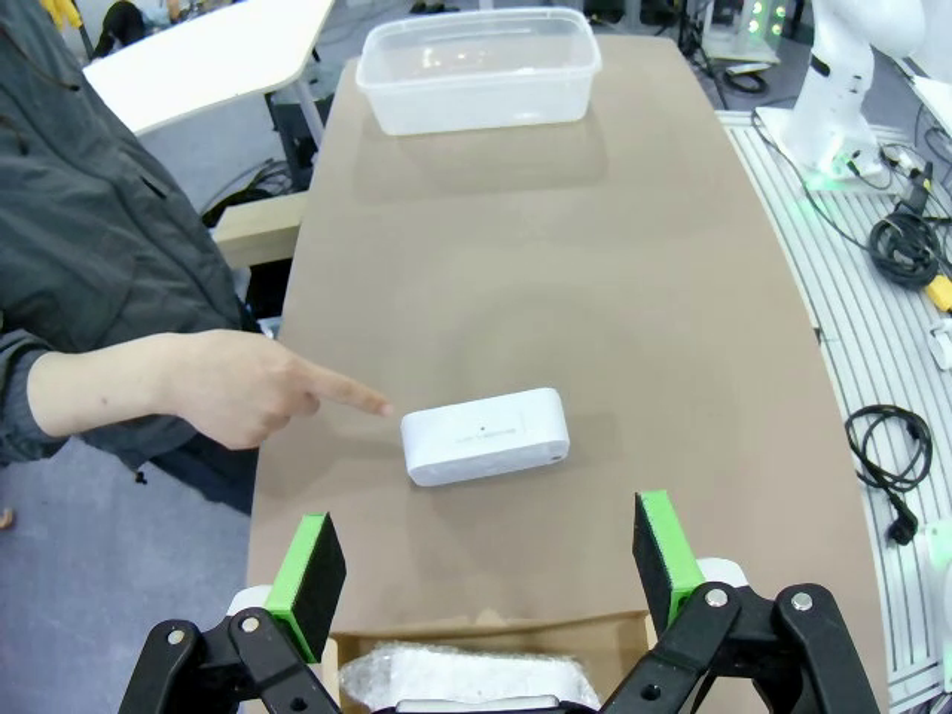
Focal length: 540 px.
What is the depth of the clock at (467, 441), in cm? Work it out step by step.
Physical size ≈ 13.0 cm
Endpoints: (405, 453), (565, 423)
Apparent size = √((565 - 405)² + (453 - 423)²) = 163 px
Depth = focal length · physical size / apparent size = 540 · 13.0 / 163 = 43.1 cm
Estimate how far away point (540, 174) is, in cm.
66.2
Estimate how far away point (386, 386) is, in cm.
53.5
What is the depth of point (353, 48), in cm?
248.1
